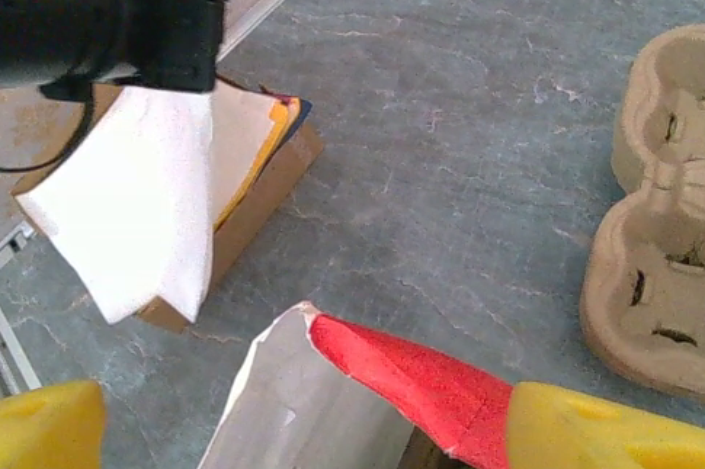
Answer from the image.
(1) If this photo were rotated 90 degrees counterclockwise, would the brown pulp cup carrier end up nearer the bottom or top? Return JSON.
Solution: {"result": "top"}
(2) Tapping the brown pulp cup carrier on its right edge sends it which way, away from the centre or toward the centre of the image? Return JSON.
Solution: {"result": "toward the centre"}
